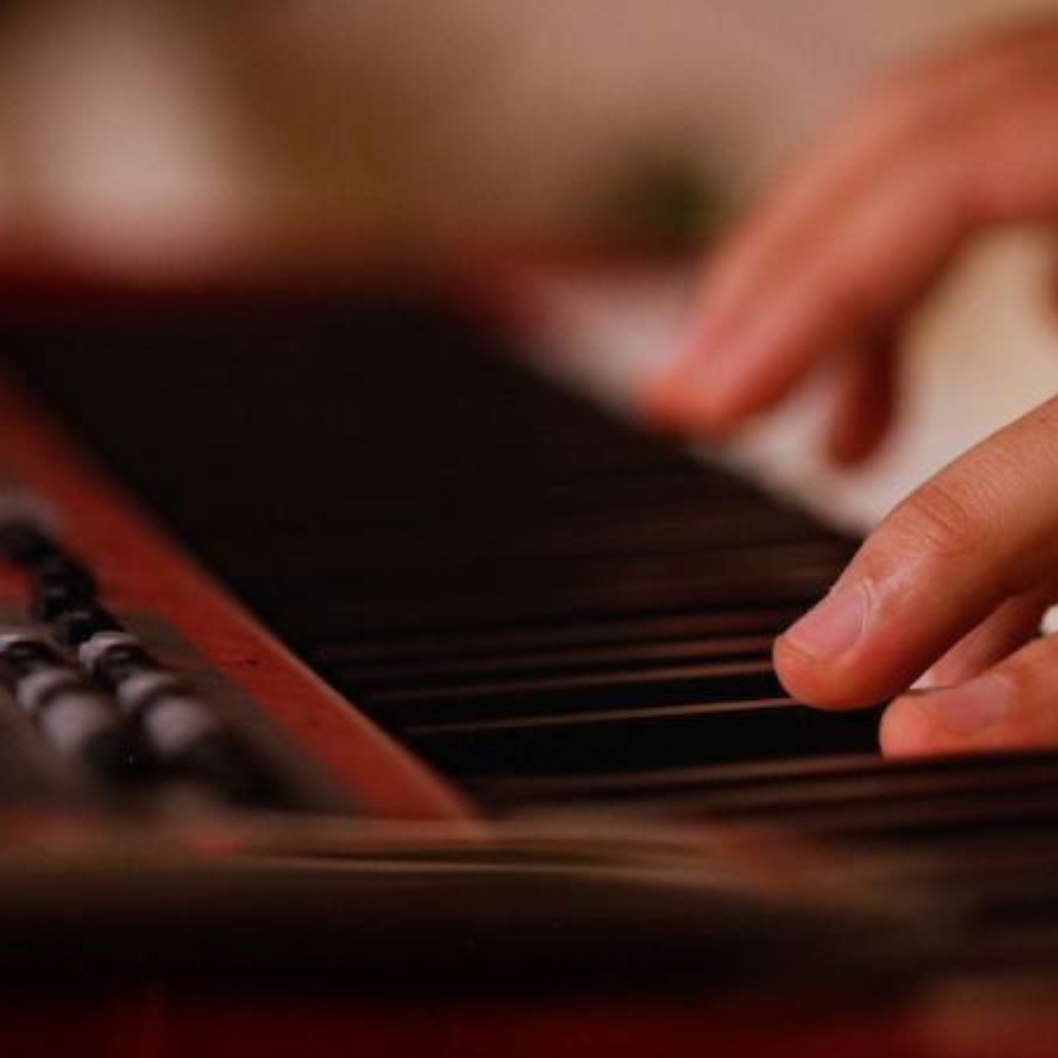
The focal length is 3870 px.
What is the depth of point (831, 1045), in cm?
50.6
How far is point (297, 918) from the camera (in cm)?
51.9
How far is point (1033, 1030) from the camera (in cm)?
50.8
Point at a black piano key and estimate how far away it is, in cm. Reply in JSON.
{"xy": [645, 737], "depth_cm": 66.1}
